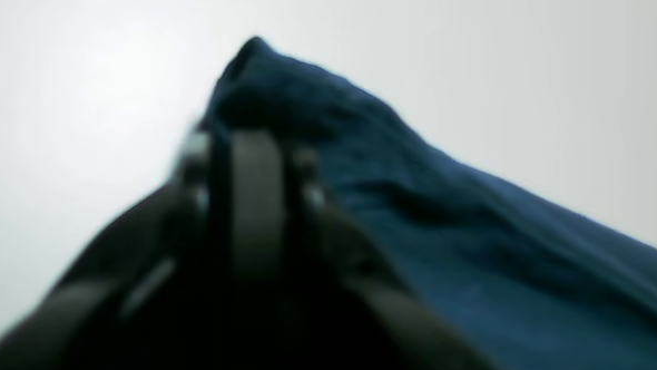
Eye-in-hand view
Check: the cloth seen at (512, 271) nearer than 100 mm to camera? Nope.
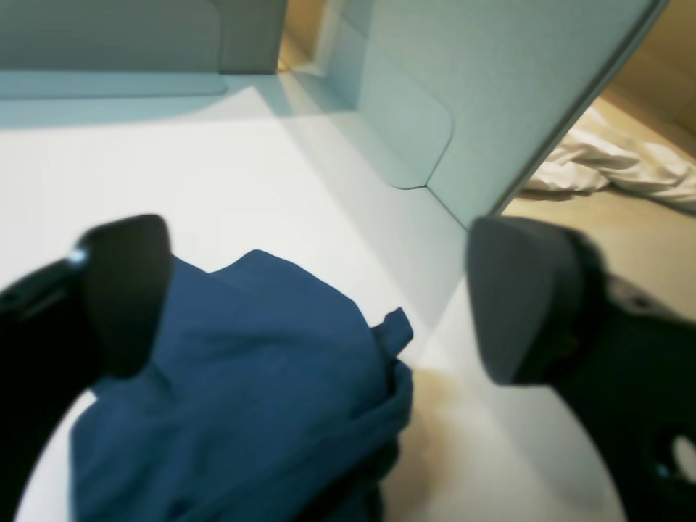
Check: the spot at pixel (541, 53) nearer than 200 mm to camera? Nope.
